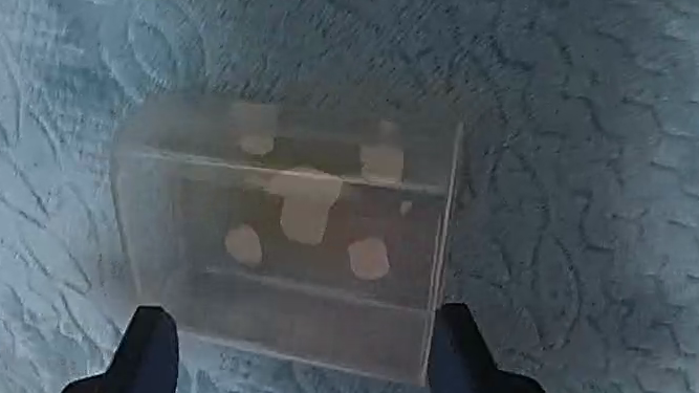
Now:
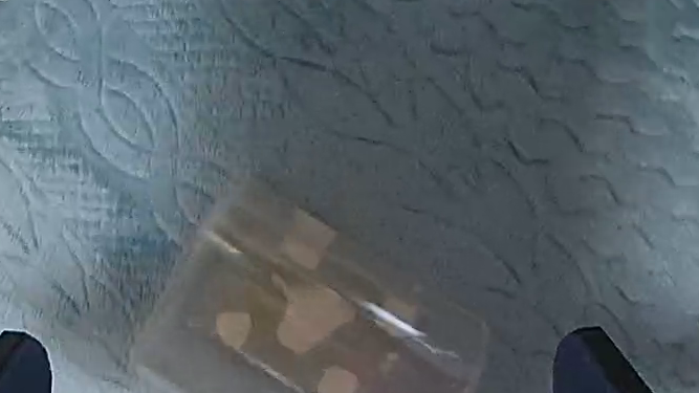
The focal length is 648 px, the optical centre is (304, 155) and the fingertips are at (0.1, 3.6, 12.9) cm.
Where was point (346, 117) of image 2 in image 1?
out of view
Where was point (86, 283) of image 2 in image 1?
[20, 111]
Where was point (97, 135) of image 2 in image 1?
out of view
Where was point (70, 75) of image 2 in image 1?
out of view
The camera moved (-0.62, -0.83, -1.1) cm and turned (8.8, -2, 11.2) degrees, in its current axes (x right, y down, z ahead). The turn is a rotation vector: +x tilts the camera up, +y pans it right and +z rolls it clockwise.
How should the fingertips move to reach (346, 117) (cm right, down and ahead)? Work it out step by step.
Same point in image 1: out of view, so can't triangulate
Depth by eye: about 13.5 cm
Right of the camera = (x - centre x) * depth / focal length = (346 - 304) * 13.5 / 648 = 0.9 cm
Down from the camera = (y - centre y) * depth / focal length = (117 - 155) * 13.5 / 648 = -0.8 cm
Offset = (right, down, depth) - fingertips = (0.9, -0.8, 13.5) - (0.1, 3.6, 12.9) = (0.8, -4.4, 0.6) cm
Would closing now pinch that exact spot? no
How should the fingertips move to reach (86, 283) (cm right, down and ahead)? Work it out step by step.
Same point in image 1: (20, 111)
Lens distortion: too large to triangulate
Depth by eye: about 15.9 cm
Right of the camera: about -5.6 cm
Down from the camera: about 3.3 cm
Offset = (right, down, depth) - fingertips = (-5.6, 3.3, 15.9) - (0.1, 3.6, 12.9) = (-5.7, -0.3, 3.0) cm
Would closing now pinch that exact spot? no
